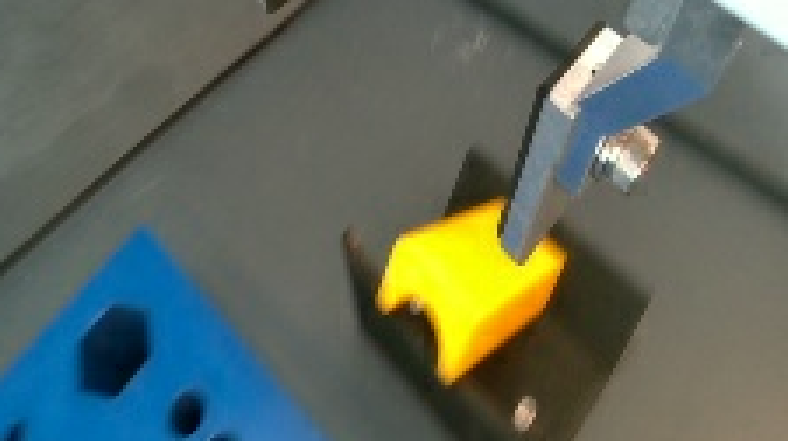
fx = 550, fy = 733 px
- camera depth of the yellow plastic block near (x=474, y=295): 240 millimetres
